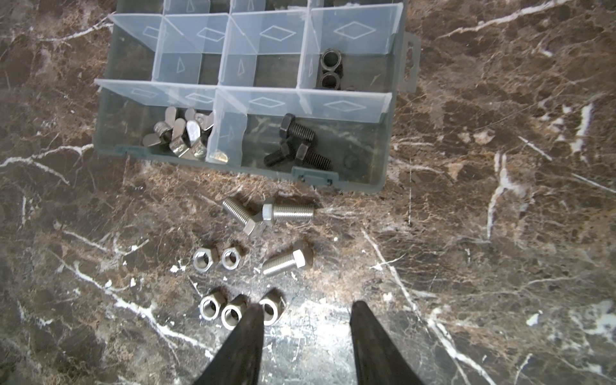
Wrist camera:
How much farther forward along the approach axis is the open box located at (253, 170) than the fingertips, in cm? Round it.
11 cm
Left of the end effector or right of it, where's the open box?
Left
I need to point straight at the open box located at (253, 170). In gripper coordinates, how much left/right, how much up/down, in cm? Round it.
Left 5 cm, up 2 cm
